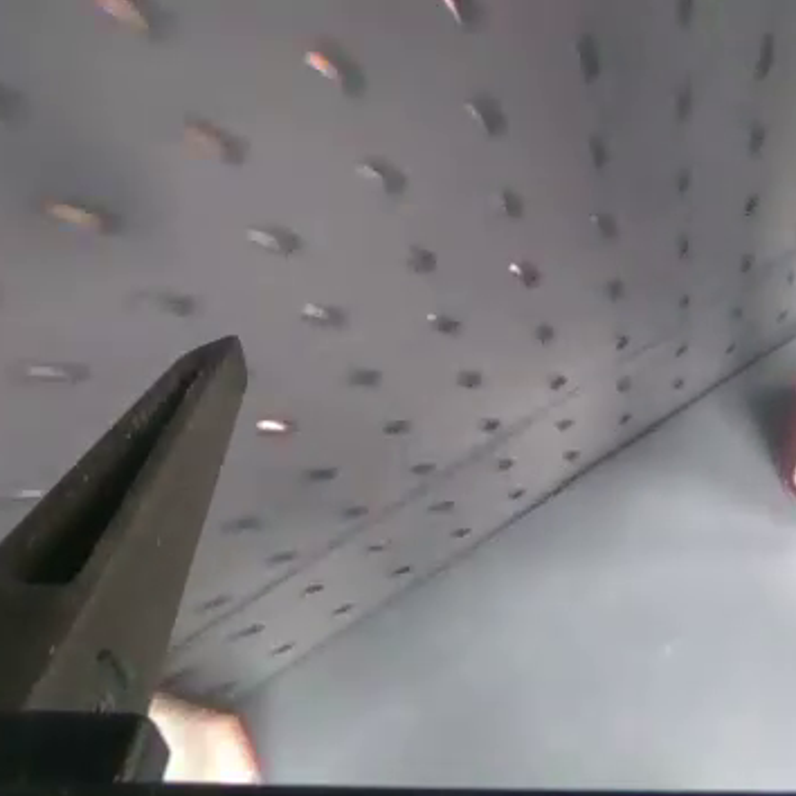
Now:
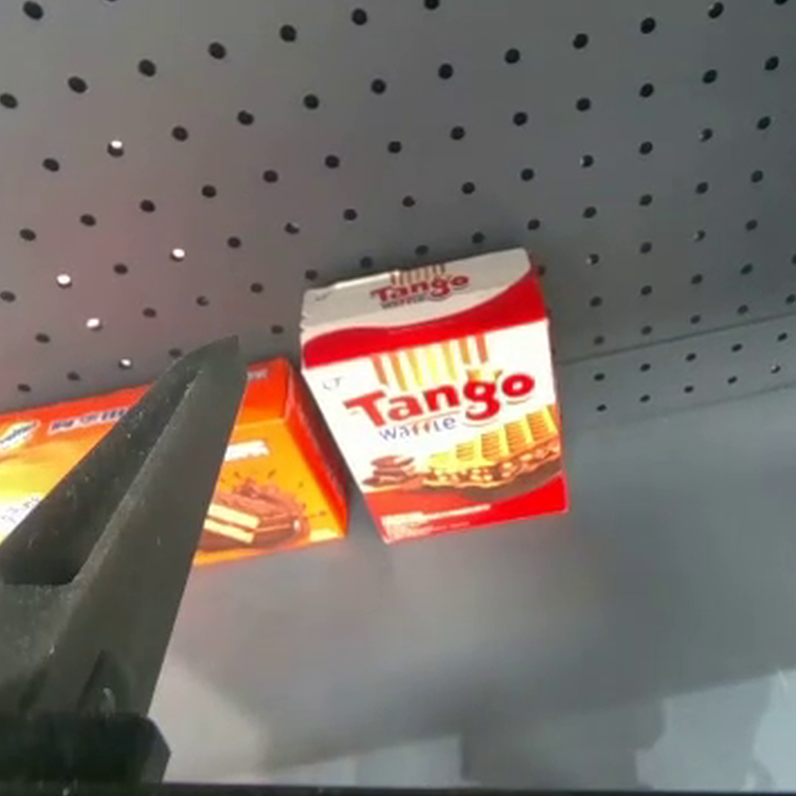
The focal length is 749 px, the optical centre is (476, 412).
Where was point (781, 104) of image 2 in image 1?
[299, 191]
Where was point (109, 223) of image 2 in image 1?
out of view
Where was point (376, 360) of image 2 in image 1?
out of view
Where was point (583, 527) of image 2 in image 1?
out of view
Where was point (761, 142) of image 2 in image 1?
[302, 261]
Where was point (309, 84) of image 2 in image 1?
out of view
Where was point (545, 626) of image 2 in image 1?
out of view
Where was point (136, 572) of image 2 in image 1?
on the gripper
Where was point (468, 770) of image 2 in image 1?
out of view
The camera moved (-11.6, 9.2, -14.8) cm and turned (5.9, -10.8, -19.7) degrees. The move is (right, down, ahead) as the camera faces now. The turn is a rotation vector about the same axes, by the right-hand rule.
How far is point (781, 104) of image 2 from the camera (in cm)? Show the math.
Match in image 1: (299, 191)
Lens distortion: small
Corrected for the turn = (299, 191) rotated by (-5.9, 10.8, 19.7) degrees = (511, 254)
Disparity in x = 511 - 781 = -270 px
Pixels from centre = 511 - 476 = 35 px
Depth = (focal length * move right - pixels from centre * move ahead) / disparity = (749 * (-11.6) - 35 * (-14.8)) / (-270) = (-8688.4 - (-518)) / (-270) = -8170.4 / (-270) = 30.3 cm
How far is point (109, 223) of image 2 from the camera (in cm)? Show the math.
Match in image 1: out of view, so can't triangulate
Estimated depth ~ 29.2 cm
